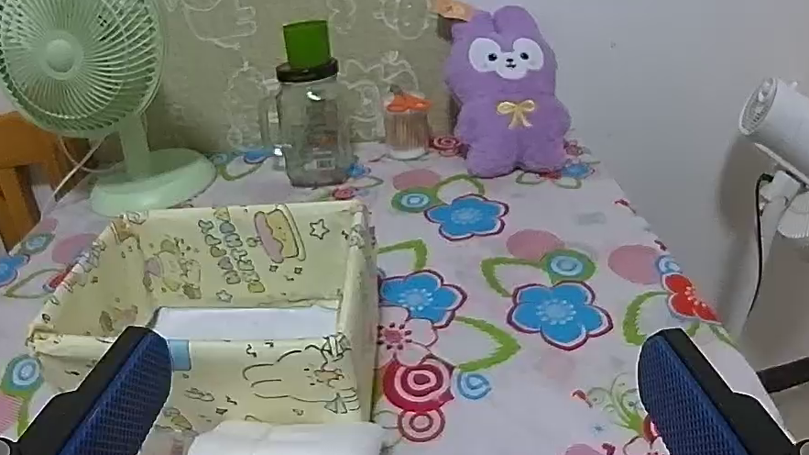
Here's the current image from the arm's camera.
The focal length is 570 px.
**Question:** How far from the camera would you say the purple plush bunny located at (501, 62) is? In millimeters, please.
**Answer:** It's 655 millimetres away.

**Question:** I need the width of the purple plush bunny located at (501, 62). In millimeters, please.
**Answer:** Roughly 118 millimetres.

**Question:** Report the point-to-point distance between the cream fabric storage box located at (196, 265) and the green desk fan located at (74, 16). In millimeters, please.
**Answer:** roughly 296 millimetres

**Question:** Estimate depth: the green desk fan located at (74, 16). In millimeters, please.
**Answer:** Approximately 487 millimetres.

